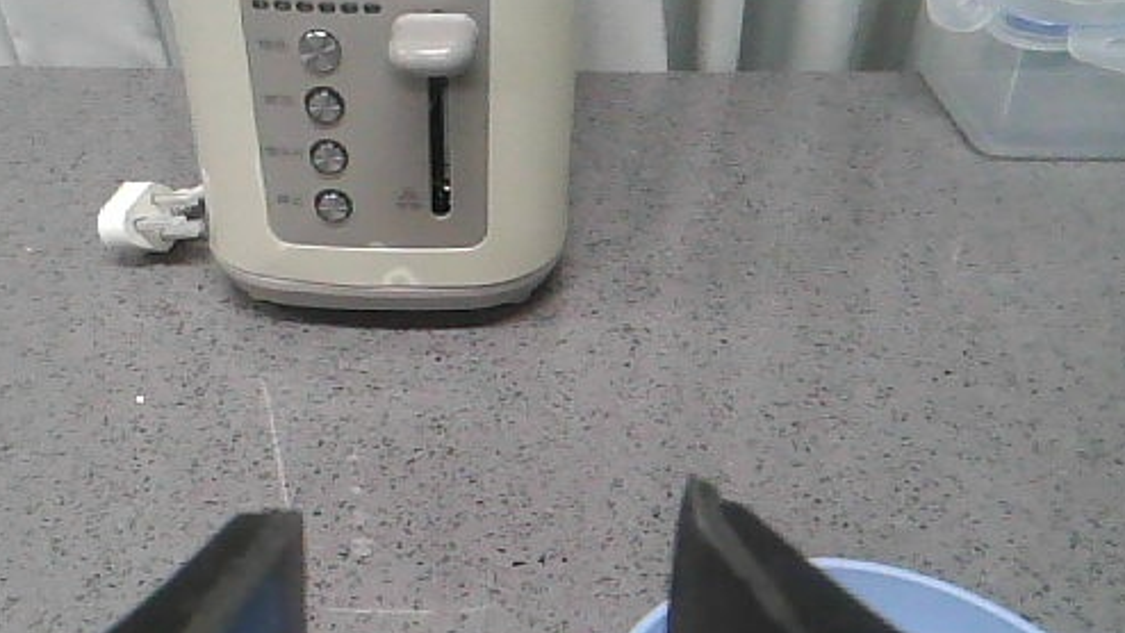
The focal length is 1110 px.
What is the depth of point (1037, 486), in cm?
39.7
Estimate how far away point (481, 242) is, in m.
0.435
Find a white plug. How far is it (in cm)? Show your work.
Location: (146, 215)
Endpoints: (149, 251), (156, 183)
Apparent size = √((156 − 149)² + (251 − 183)²) = 68 px
True size ≈ 3.1 cm
Depth = focal length × true size ÷ apparent size = 1110 × 3.1 ÷ 68 = 50.6 cm
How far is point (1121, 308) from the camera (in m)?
0.480
